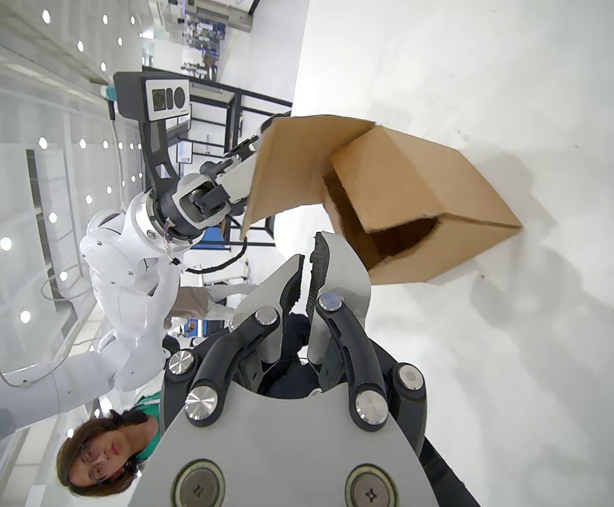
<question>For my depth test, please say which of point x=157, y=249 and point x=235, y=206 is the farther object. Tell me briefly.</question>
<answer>Point x=157, y=249 is farther.</answer>
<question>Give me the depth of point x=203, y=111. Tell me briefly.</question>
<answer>It's 303.1 cm away.</answer>
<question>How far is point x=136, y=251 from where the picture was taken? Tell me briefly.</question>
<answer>It's roughly 25.1 cm from the lens.</answer>
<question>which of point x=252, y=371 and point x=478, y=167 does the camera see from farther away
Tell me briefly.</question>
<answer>That's point x=478, y=167.</answer>
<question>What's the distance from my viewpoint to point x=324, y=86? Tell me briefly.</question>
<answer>Looks like 35.7 cm.</answer>
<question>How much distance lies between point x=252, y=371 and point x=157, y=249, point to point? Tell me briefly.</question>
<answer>About 21.9 cm, straight-line.</answer>
